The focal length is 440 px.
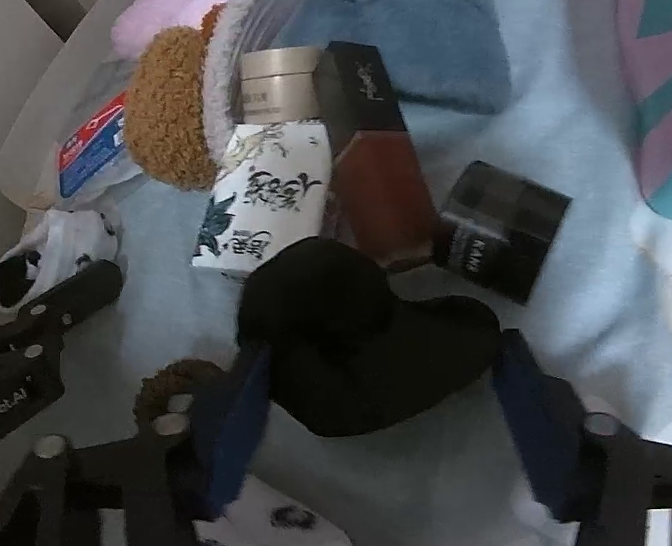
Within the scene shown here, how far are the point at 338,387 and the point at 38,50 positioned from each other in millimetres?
288

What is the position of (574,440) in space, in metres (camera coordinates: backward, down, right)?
(-0.071, 0.033, 0.043)

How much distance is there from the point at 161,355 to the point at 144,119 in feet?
0.29

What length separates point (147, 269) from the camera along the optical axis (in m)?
0.18

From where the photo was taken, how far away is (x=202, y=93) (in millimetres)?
146

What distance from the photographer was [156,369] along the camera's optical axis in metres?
0.16

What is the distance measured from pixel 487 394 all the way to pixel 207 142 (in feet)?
0.41

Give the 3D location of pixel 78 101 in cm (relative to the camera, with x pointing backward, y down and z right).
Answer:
(-23.3, -10.1, -16.6)

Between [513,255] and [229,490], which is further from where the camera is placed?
[513,255]

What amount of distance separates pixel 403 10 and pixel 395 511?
16.3 cm

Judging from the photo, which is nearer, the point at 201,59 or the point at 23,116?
the point at 201,59

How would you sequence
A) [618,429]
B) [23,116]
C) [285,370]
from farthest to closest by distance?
[23,116] > [285,370] > [618,429]

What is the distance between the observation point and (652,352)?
111mm

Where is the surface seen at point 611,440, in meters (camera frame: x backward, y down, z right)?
(-0.068, 0.033, 0.050)

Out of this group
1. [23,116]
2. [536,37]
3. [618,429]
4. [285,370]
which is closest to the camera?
[618,429]

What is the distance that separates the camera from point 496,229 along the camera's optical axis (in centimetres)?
10.8

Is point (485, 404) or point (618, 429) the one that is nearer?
point (618, 429)

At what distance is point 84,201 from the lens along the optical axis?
0.19 metres

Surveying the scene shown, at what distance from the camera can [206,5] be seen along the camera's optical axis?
0.567ft

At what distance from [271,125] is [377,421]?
0.342ft

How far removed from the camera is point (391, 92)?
0.14 meters

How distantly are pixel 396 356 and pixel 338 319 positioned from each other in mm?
17

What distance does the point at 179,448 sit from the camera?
0.08 meters
